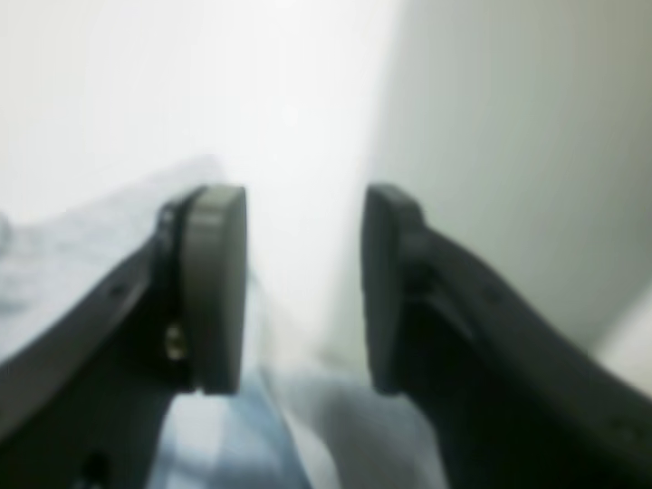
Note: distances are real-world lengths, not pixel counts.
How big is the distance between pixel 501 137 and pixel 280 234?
0.127 meters

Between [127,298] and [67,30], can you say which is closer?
[127,298]

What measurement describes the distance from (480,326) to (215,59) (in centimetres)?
26.5

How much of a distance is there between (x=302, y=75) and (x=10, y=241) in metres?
0.186

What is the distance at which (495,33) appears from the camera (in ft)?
0.944

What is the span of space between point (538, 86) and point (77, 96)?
0.264 m

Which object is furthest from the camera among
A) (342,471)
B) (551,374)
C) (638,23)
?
(638,23)

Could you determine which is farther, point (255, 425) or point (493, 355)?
point (255, 425)

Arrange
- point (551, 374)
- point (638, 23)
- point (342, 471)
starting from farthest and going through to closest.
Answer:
point (638, 23) → point (342, 471) → point (551, 374)

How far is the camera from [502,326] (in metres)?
0.074

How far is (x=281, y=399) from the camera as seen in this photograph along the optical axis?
220mm

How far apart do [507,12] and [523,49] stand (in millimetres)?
27

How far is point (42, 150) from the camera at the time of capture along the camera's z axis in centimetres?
27.9

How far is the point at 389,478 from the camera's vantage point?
0.205 m

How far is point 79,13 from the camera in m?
0.308

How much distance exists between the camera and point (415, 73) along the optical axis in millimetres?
282

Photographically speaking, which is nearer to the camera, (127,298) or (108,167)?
(127,298)

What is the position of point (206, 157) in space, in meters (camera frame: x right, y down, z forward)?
(-0.066, -0.048, 0.272)

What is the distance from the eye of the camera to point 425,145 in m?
0.268

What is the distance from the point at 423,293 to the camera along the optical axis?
0.290 feet

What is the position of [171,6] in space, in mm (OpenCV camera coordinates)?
(-97, -148, 306)

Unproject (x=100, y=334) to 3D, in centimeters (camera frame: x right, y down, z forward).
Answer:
(-3.3, 1.3, 7.1)

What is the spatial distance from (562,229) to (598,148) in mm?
49
